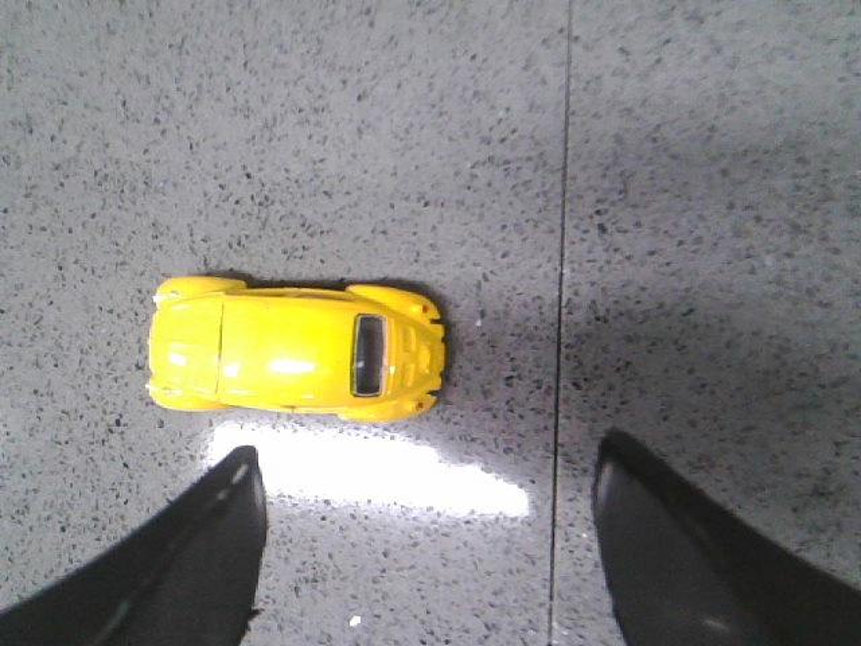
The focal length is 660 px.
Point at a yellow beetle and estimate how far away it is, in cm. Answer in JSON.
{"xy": [297, 350], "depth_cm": 20.8}
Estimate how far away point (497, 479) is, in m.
0.23
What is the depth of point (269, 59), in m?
0.26
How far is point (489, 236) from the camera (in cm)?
23.8
